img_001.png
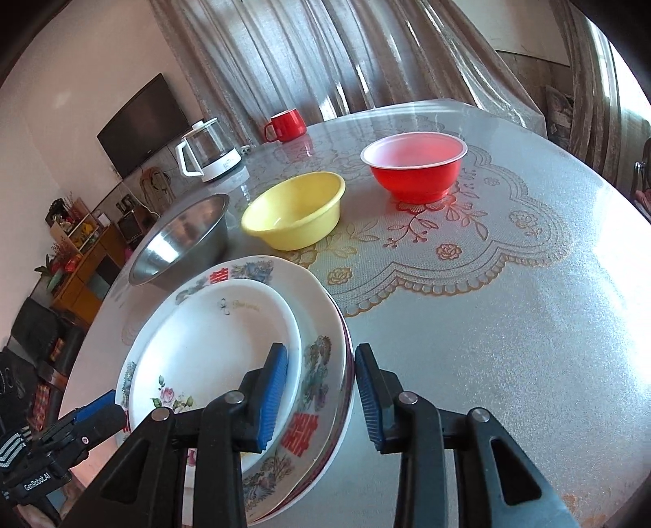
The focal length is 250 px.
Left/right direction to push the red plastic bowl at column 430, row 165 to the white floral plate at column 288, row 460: left.
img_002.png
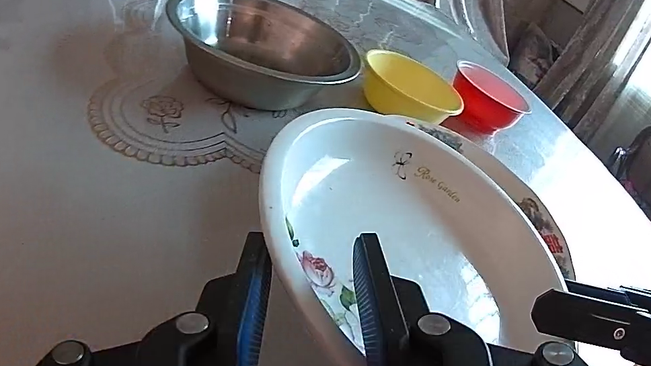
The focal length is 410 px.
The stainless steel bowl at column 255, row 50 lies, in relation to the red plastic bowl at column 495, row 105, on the left side of it in the image.
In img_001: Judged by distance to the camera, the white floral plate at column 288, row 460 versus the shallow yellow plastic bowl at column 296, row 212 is closer.
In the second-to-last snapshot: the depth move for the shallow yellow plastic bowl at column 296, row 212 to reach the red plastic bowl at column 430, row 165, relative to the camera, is closer
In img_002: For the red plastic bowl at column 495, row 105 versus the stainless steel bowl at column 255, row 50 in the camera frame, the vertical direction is down.
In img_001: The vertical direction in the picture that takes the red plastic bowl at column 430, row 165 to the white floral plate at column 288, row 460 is down.
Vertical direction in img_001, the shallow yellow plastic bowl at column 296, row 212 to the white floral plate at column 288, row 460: down.
